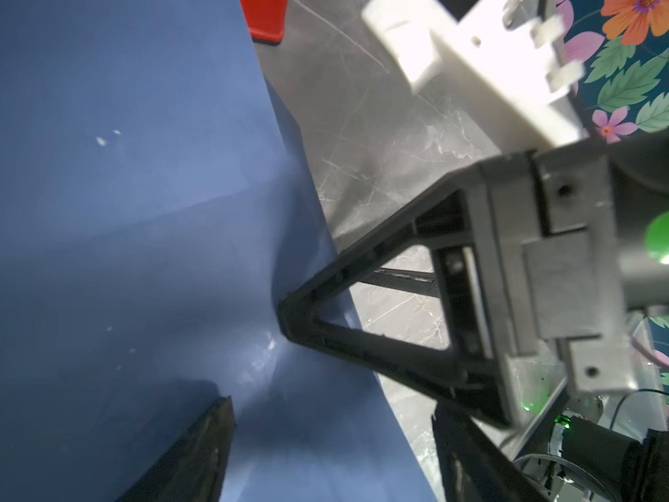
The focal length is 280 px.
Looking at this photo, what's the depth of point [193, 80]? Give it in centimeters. 10 cm.
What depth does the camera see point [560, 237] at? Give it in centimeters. 7 cm.
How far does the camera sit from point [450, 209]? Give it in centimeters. 8 cm.
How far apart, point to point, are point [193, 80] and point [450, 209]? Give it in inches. 4 in.
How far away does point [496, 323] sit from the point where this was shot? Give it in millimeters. 77 mm.
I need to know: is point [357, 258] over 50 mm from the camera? Yes.
